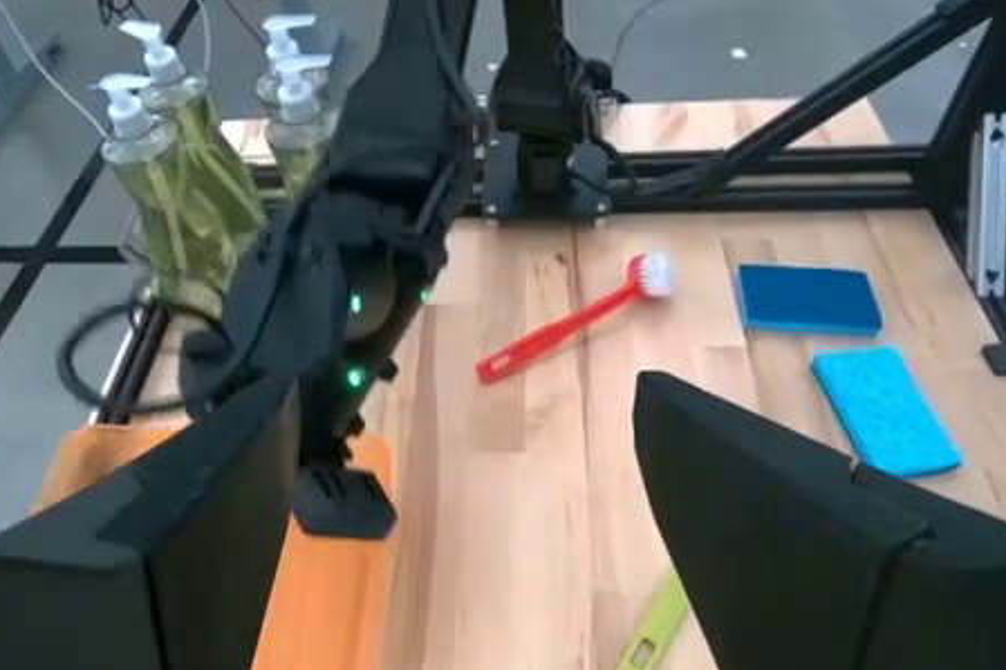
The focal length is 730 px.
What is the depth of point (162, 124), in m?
0.57
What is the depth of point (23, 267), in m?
2.06
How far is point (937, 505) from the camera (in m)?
0.07
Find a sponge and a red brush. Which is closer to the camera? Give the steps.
Sponge: at (906, 447), depth ≈ 51.6 cm
Red brush: at (648, 274), depth ≈ 63.2 cm
Comparison: 51.6 < 63.2
Closer: sponge
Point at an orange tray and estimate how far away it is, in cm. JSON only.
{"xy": [319, 646], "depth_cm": 48.9}
